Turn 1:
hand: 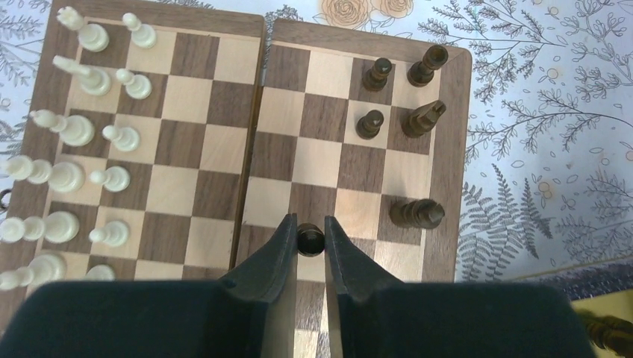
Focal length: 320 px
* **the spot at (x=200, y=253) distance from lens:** 20.3 cm
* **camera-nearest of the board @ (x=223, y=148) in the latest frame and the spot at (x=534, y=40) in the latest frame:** The board @ (x=223, y=148) in the latest frame
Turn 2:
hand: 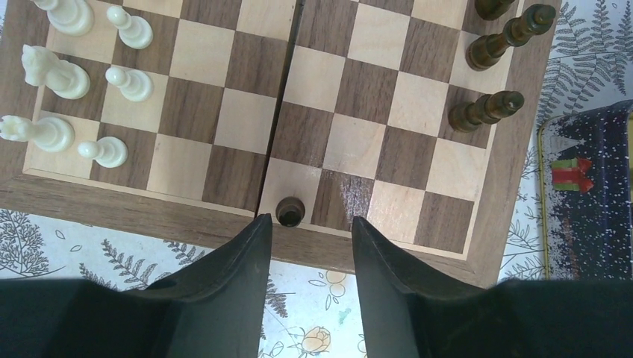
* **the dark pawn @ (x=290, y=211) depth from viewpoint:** 14.9 cm
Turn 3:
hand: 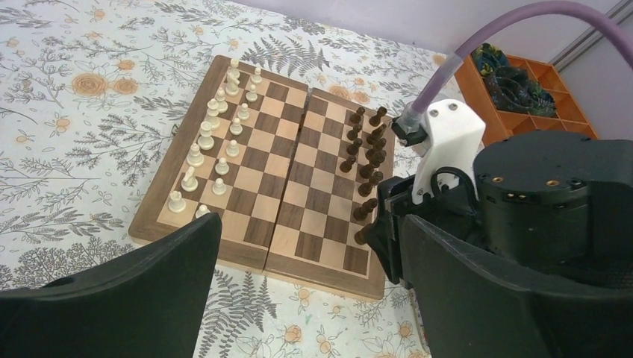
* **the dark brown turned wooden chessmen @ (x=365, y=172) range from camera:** 43.7 cm
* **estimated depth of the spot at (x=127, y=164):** 37.9 cm
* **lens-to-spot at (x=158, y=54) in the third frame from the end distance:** 21.5 cm
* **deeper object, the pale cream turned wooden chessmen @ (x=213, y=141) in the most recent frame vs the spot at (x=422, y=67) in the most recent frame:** The spot at (x=422, y=67) in the most recent frame
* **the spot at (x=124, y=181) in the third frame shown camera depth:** 36.9 cm
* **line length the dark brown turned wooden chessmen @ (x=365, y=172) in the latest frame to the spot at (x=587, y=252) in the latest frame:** 29.7 cm
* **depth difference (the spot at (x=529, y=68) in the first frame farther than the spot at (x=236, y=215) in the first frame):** 5.0 cm
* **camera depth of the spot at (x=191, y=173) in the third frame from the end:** 20.8 cm
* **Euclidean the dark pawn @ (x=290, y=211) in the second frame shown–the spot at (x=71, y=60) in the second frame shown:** 13.8 cm
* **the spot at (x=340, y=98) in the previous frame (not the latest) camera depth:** 17.4 cm
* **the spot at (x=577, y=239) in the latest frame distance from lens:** 14.8 cm
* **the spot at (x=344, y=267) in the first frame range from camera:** 8.5 cm
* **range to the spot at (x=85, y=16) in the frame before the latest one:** 15.9 cm
